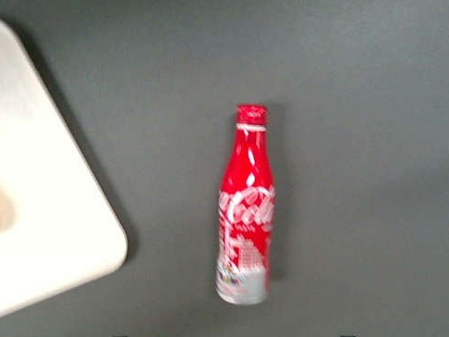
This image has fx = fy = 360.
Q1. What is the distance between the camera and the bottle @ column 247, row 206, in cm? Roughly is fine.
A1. It's 32 cm away.

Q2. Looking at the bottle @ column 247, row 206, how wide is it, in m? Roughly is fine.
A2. Around 0.05 m, I'd say.

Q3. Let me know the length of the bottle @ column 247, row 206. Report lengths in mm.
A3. 187 mm, roughly.

